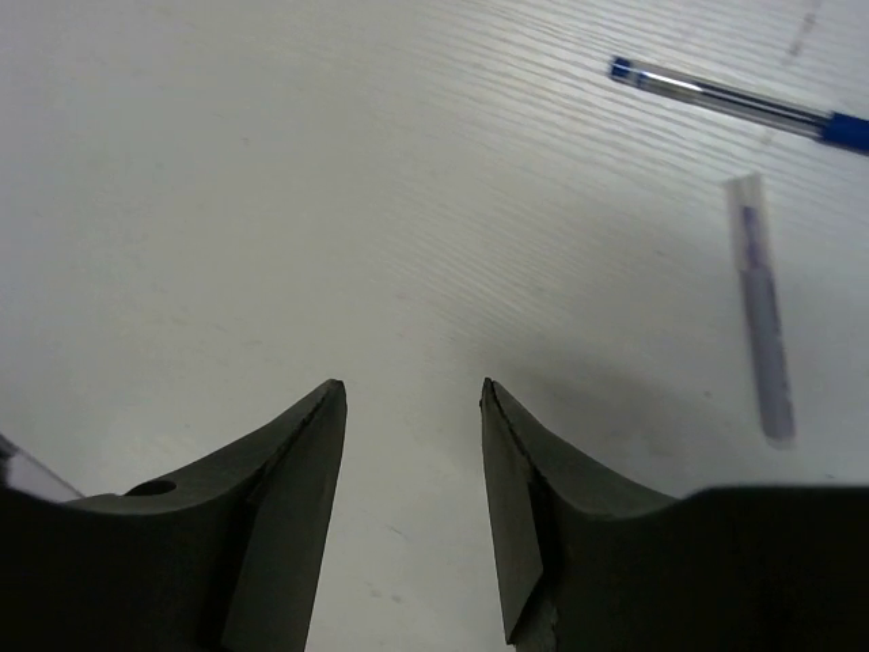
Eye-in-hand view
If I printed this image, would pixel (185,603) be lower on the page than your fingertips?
yes
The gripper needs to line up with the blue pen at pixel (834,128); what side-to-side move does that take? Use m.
0.16 m right
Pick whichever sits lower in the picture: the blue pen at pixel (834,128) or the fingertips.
the fingertips
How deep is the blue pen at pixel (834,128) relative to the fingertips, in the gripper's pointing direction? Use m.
0.10 m
